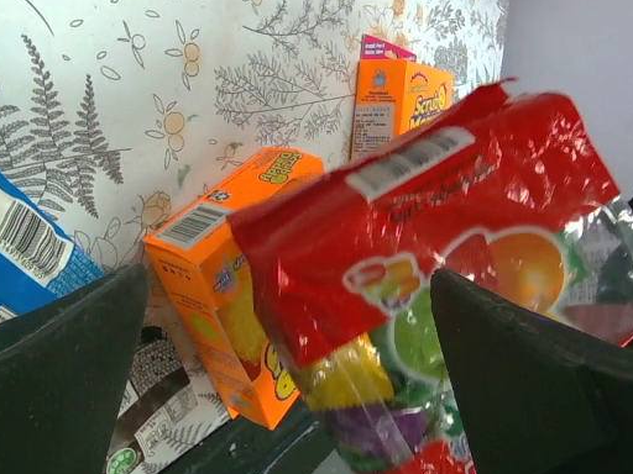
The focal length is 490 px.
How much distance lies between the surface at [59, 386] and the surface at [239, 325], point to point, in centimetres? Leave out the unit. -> 15.2
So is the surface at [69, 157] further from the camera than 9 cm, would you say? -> yes
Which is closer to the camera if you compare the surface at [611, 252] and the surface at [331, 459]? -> surface at [611, 252]
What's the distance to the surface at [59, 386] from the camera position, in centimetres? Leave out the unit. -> 9.4
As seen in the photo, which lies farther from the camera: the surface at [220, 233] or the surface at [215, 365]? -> surface at [215, 365]
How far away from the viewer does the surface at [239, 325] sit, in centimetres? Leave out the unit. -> 24.5
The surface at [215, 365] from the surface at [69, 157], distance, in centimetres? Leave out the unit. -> 14.3
